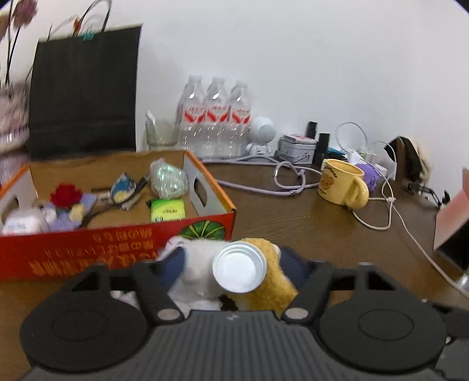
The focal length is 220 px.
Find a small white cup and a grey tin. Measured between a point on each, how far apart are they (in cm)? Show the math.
Small white cup: at (239, 267), depth ≈ 15.0 cm
Grey tin: at (297, 148), depth ≈ 64.6 cm
Offset across the image ≈ 27.9 cm
Depth offset = 64.6 - 15.0 = 49.6 cm
Straight-line distance = sqrt(offset across the image^2 + depth offset^2) = sqrt(27.9^2 + 49.6^2) = 56.9 cm
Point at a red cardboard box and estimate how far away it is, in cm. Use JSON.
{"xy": [88, 249], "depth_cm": 17.2}
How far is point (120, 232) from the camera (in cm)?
17.9
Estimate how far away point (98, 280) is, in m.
0.074
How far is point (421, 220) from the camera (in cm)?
42.5
